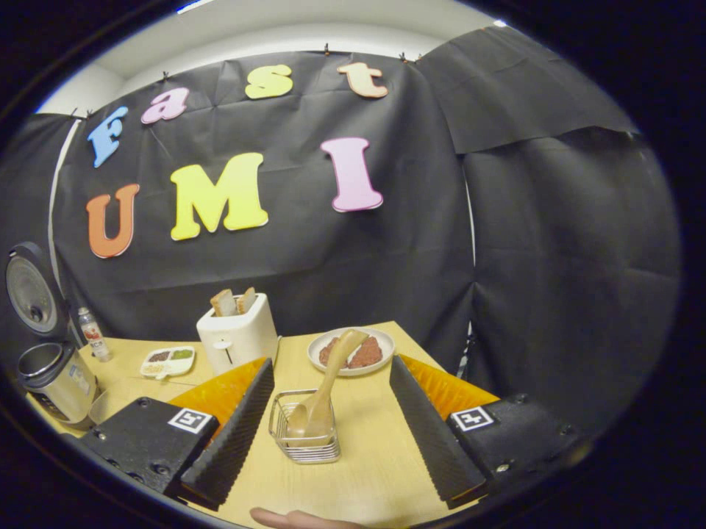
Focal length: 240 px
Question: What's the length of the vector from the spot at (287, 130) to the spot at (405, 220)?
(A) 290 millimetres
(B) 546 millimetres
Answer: B

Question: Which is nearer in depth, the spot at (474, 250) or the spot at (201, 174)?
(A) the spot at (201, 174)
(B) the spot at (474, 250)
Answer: A

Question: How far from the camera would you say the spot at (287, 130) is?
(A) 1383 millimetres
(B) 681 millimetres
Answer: B

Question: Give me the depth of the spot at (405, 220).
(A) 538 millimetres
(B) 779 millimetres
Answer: B

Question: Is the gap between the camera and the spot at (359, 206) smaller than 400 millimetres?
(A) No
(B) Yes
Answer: A

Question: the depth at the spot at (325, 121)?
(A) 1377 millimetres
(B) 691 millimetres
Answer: B

